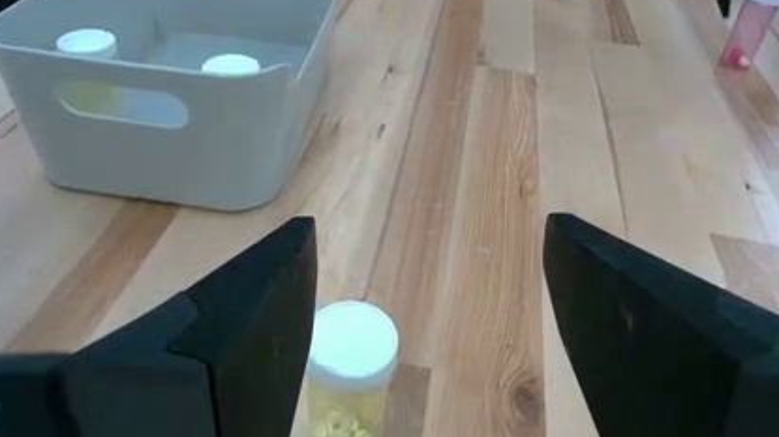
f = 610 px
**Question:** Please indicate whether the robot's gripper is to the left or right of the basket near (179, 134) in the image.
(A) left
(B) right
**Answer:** B

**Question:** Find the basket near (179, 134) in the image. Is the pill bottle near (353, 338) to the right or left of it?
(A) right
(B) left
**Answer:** A

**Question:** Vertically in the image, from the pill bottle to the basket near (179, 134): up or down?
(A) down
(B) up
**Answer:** B

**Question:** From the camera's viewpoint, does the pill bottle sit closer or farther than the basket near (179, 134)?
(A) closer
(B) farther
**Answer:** A

